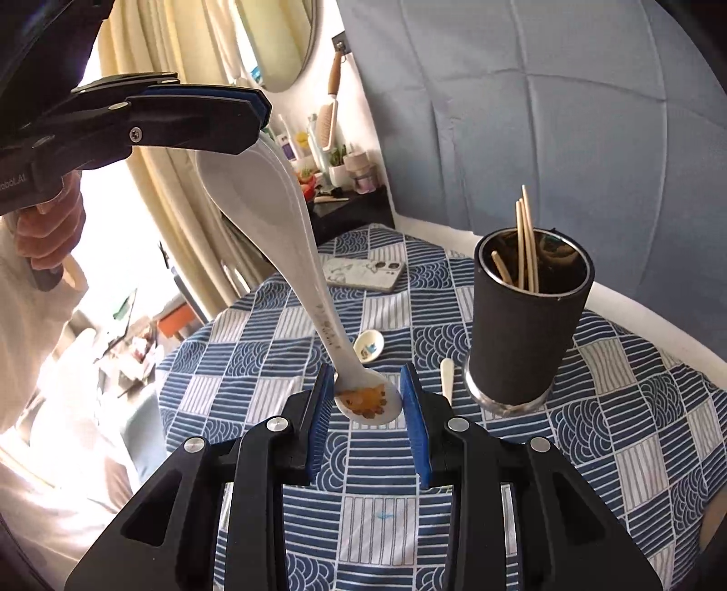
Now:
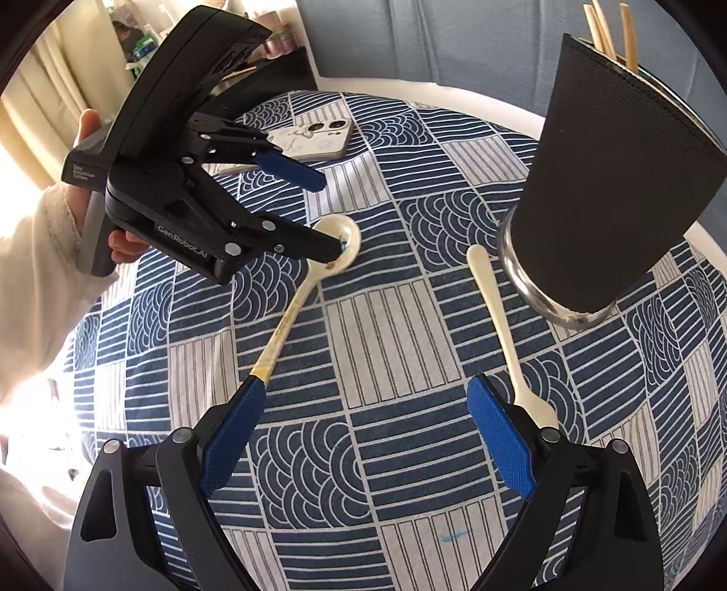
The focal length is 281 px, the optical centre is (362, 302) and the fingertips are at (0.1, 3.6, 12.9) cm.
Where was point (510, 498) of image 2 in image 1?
[425, 503]
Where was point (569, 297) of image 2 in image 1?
[494, 392]
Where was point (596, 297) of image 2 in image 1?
[508, 392]
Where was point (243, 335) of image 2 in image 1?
[308, 382]
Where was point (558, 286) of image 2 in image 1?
[489, 385]
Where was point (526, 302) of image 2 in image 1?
[470, 395]
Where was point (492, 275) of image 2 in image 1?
[452, 376]
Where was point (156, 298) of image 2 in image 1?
[256, 348]
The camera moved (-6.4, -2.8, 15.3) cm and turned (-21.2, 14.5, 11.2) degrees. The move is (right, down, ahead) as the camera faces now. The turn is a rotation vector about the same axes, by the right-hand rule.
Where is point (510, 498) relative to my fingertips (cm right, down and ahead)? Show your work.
In image 1: (425, 503)
Lens distortion: too large to triangulate
Depth ≈ 12.1 cm
Right of the camera ≈ 9.1 cm
Down from the camera ≈ 11.9 cm
Offset = (right, down, depth) − fingertips = (9.1, 11.9, 12.1) − (0.1, 3.6, 12.9) = (9.0, 8.3, -0.8) cm
Between the fingers? no
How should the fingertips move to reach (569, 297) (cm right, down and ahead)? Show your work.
In image 1: (494, 392)
Lens distortion: too large to triangulate
Depth ≈ 14.5 cm
Right of the camera ≈ 13.4 cm
Down from the camera ≈ -0.3 cm
Offset = (right, down, depth) − fingertips = (13.4, -0.3, 14.5) − (0.1, 3.6, 12.9) = (13.3, -3.9, 1.6) cm
Between the fingers? no
